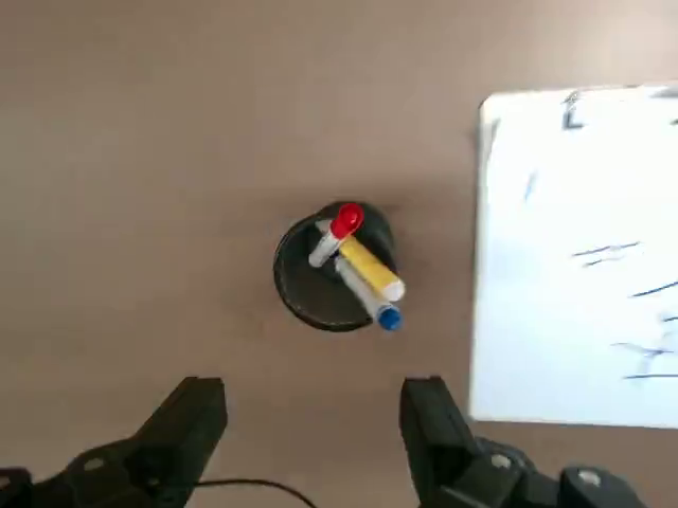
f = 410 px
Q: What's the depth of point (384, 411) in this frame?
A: Somewhere near 0.427m.
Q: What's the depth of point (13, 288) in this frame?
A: Somewhere near 0.443m.
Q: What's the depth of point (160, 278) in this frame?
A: Somewhere near 0.419m.
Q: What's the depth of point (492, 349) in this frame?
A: Somewhere near 0.392m.
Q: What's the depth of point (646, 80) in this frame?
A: Somewhere near 0.318m.
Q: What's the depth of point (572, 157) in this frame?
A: Somewhere near 0.337m.
